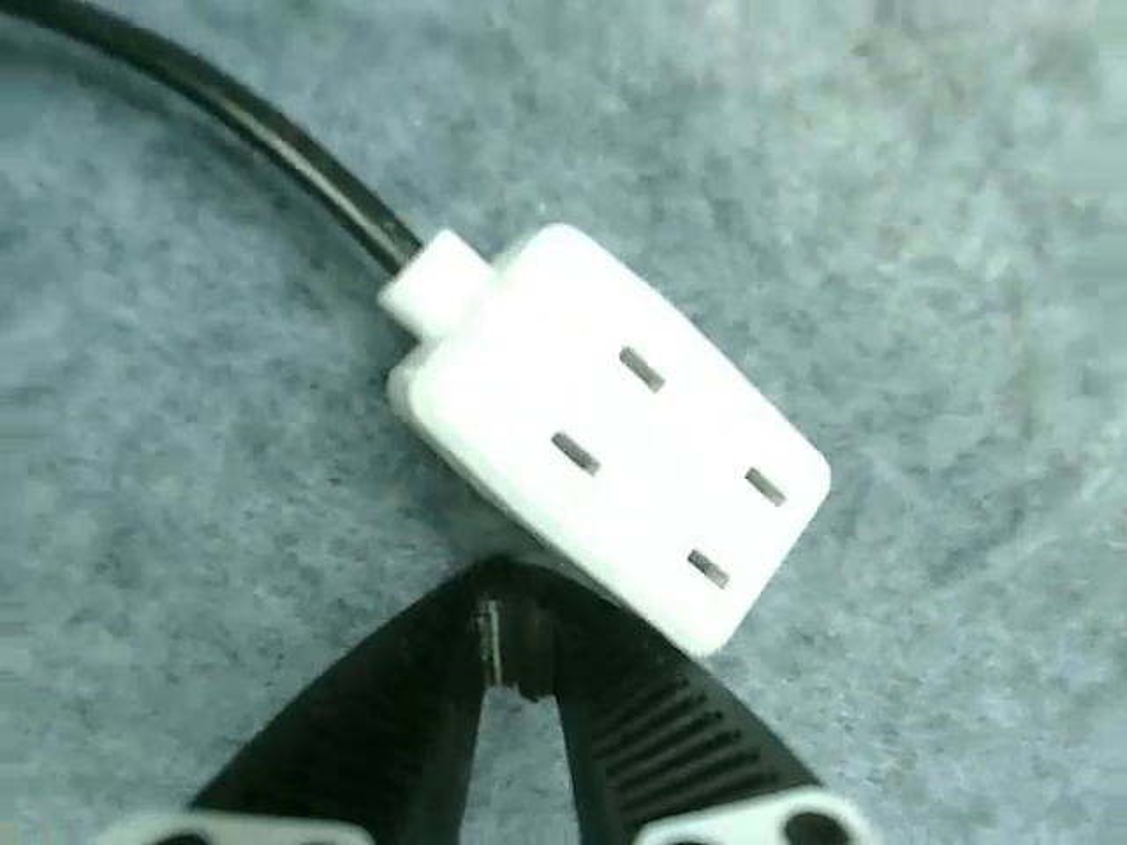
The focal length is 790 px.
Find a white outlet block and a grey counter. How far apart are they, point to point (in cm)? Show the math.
White outlet block: at (608, 442), depth ≈ 8.4 cm
Grey counter: at (951, 159), depth ≈ 9.8 cm
Difference across the image ≈ 5.5 cm
Depth difference = 9.8 − 8.4 = 1.4 cm
Straight-line distance = √(difference across the image² + depth difference²) = √(5.5² + 1.4²) = 5.7 cm
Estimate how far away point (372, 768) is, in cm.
8.3
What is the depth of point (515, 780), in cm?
14.1
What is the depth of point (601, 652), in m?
0.102
